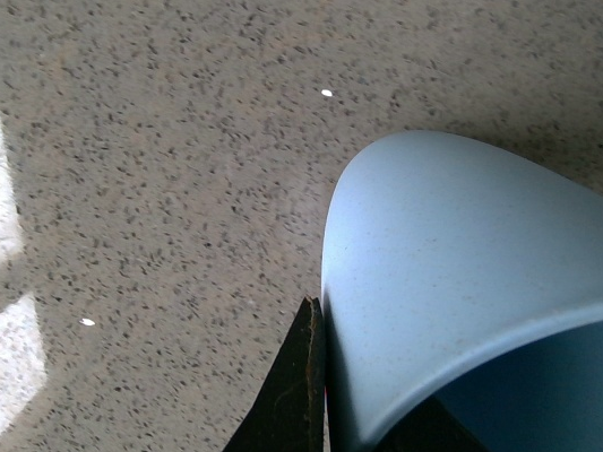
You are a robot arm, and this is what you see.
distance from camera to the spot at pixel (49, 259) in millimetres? 167 millimeters
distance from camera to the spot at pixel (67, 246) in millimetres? 167 millimeters
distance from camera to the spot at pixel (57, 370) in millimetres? 176 millimeters
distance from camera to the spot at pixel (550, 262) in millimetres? 64 millimeters
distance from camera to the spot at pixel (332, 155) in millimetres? 171 millimeters
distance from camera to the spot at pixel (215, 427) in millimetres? 187 millimeters
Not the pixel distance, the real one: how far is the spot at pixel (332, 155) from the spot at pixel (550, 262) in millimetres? 114 millimeters
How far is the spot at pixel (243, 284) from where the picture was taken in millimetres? 177 millimeters
